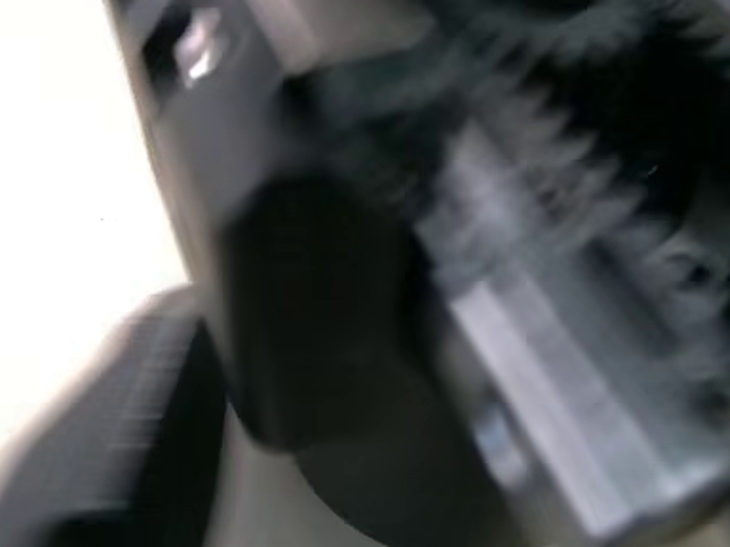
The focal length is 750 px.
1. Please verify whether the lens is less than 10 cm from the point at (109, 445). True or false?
True.
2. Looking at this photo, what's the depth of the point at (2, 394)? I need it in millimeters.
~107 mm.
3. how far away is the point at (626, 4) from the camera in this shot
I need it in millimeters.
~55 mm.
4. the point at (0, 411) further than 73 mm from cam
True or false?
True.
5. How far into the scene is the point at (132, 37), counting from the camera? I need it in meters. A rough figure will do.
~0.06 m.
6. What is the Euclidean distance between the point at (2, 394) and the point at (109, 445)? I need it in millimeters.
~52 mm.
